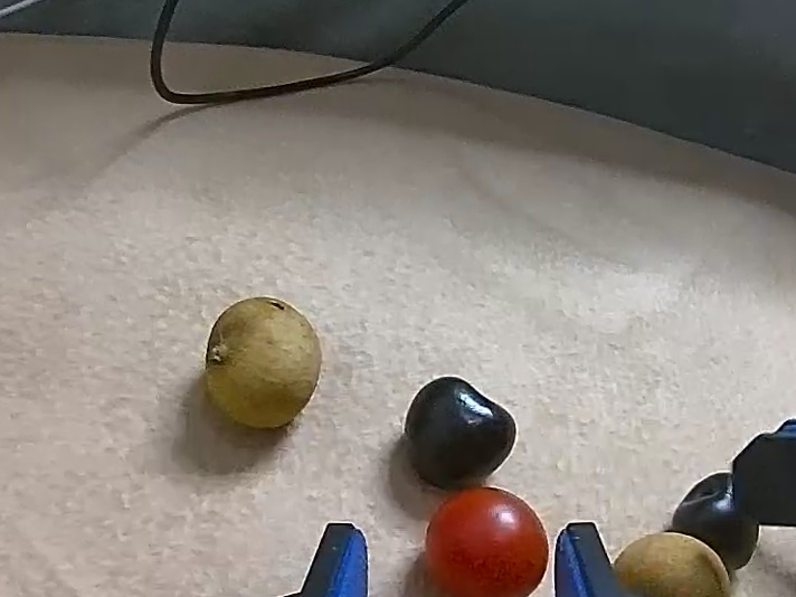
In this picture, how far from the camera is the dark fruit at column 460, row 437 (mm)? 148 mm
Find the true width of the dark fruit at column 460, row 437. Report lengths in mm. 24 mm
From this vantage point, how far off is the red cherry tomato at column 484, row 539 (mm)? 129 mm
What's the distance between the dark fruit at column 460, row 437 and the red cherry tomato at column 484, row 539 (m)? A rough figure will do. 0.03 m
